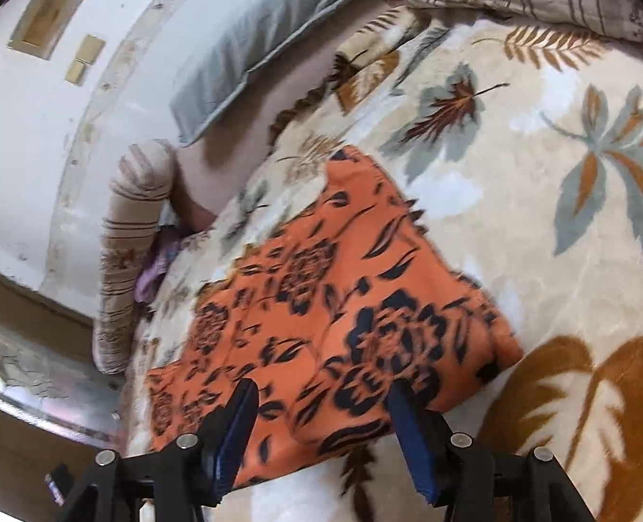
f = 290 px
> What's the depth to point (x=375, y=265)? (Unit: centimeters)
17
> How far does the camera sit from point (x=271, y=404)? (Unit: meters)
0.19
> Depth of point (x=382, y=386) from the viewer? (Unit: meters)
0.14
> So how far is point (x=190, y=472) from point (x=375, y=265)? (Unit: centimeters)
15
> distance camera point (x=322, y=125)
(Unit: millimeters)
465
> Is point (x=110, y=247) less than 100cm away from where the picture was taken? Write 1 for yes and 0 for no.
1
